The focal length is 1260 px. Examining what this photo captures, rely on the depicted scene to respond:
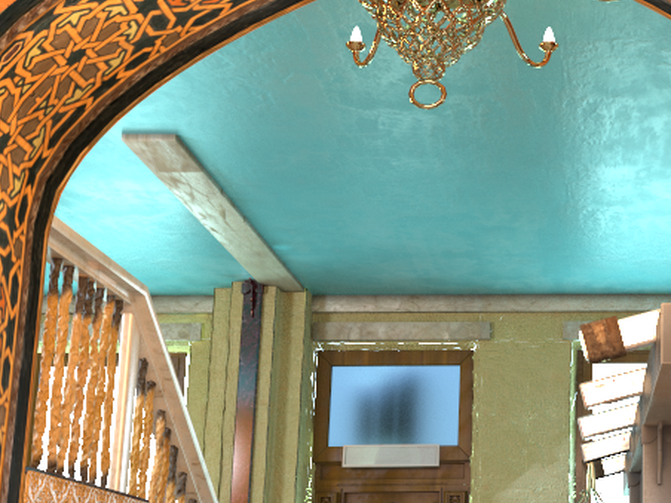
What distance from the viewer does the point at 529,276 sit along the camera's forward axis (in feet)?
38.2

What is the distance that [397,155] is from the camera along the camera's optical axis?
29.2 feet

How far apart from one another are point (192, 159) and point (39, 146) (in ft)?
11.1

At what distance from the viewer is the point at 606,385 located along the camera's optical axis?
6738 millimetres

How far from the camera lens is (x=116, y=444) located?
7.05 metres

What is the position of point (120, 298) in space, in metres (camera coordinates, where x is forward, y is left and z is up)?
(7.09, 1.07, -0.26)

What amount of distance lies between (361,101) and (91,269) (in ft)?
7.07

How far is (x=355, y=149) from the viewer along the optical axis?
8.83 meters

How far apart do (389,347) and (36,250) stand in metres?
6.91

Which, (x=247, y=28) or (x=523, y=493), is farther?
(x=523, y=493)

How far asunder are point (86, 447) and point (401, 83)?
274 cm

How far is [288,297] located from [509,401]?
91.0 inches

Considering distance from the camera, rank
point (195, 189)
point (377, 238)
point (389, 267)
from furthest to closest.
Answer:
1. point (389, 267)
2. point (377, 238)
3. point (195, 189)

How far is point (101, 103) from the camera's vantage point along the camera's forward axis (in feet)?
19.5

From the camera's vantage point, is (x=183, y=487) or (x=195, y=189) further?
(x=195, y=189)

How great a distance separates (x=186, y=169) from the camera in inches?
367

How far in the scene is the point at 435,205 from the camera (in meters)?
9.86

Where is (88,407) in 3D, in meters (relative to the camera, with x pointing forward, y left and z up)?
(6.72, 1.18, -0.79)

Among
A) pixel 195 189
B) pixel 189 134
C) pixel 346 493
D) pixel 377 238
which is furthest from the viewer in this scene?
pixel 346 493

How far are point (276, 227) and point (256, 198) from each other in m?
0.72

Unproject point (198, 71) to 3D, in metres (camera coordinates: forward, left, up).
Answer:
(7.84, 0.76, 1.02)

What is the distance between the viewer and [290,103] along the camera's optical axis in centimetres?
817

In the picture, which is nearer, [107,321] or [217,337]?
[107,321]
